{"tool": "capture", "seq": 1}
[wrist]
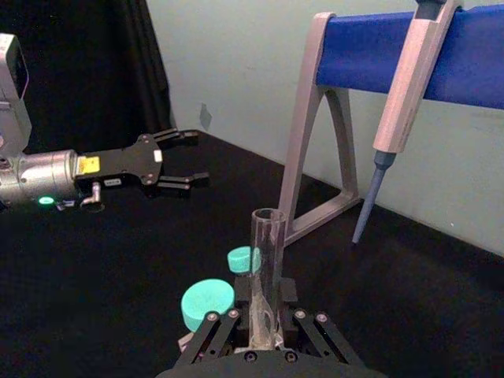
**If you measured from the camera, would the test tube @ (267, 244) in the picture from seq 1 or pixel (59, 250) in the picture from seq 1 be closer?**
The test tube @ (267, 244) in the picture from seq 1

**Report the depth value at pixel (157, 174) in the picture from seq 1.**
35.6 cm

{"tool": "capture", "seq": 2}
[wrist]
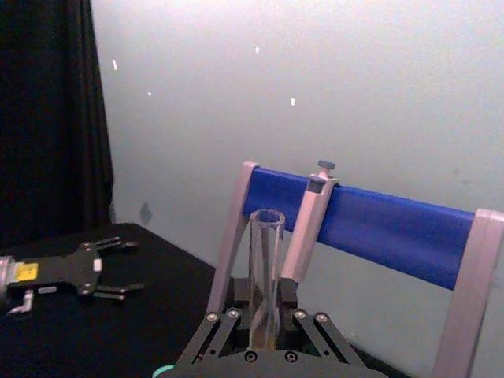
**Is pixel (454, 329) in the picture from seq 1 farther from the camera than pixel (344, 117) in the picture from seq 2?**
No

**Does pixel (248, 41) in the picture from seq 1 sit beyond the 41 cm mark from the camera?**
Yes

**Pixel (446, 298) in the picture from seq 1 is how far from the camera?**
32.1 cm

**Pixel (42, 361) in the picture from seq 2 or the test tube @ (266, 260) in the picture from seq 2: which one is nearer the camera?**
The test tube @ (266, 260) in the picture from seq 2

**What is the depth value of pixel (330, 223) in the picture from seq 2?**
34.2 cm

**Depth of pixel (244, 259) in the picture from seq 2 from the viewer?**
62.8 cm

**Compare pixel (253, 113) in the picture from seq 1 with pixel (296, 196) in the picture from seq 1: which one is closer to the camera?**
Pixel (296, 196) in the picture from seq 1

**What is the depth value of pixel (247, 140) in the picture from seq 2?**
57.3 cm

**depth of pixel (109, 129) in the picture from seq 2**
95.4 cm

